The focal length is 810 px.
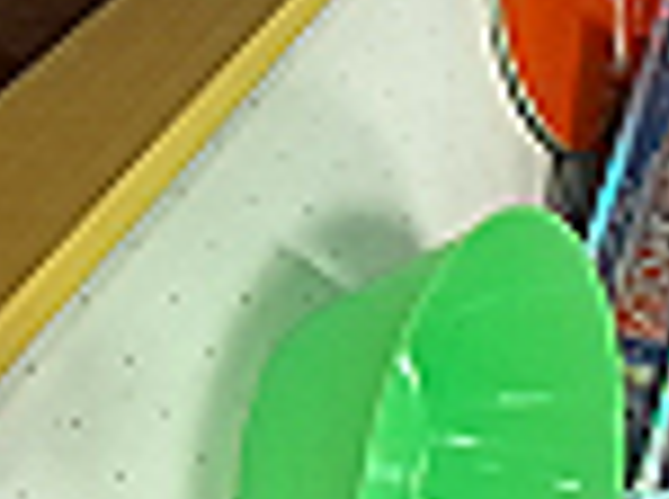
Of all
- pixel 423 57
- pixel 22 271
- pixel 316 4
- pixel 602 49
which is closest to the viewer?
pixel 22 271

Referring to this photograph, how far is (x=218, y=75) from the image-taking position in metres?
0.25

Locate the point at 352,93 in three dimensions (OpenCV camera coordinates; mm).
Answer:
(7, -66, 343)

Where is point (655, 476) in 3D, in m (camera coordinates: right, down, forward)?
(0.165, 0.118, 0.454)

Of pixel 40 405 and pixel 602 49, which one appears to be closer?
pixel 40 405

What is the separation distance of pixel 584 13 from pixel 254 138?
0.994 ft

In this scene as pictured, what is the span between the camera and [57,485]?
0.23m

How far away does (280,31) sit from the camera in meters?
0.28

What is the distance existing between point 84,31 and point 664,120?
0.31m

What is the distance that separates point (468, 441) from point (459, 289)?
0.08 m

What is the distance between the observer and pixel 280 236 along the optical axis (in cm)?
30.7

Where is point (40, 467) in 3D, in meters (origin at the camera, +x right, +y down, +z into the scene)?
(-0.084, 0.062, 0.224)

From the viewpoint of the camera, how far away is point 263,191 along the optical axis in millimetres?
298

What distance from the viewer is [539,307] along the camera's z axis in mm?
356

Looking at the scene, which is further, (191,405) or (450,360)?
(450,360)

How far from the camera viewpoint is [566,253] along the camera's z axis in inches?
13.04

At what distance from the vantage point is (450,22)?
41.1 cm

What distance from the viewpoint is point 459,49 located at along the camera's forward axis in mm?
417

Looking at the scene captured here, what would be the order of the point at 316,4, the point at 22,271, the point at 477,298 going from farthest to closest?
the point at 477,298 → the point at 316,4 → the point at 22,271

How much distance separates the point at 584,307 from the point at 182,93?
0.639 ft

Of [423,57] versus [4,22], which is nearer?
[423,57]

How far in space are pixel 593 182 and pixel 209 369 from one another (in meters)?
0.33

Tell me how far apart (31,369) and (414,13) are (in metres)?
0.25
